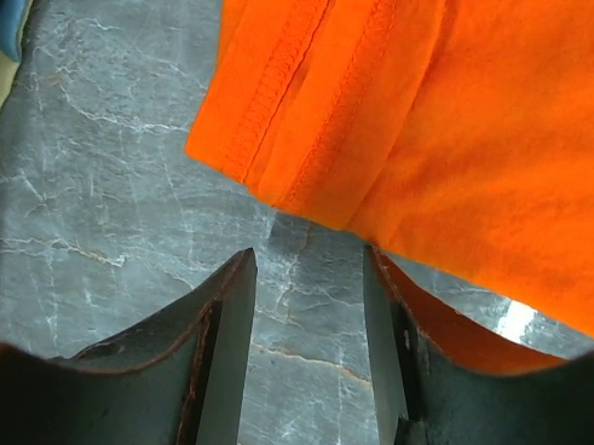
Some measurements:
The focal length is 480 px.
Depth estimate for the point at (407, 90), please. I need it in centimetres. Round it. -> 12cm.
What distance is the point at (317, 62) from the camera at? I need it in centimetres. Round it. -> 12cm.
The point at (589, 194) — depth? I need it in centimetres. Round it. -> 12cm.
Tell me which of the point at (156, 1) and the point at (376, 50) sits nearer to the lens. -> The point at (376, 50).
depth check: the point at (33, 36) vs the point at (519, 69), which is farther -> The point at (33, 36).
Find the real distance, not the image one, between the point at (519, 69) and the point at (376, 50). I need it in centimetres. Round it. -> 4cm.
